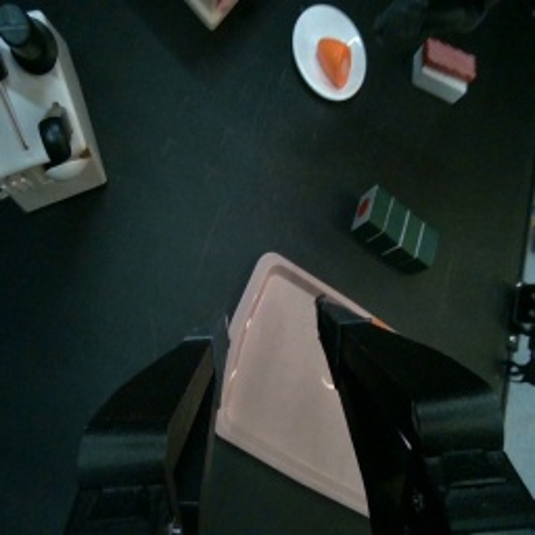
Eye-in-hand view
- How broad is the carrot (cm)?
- Something like 3.6 centimetres.
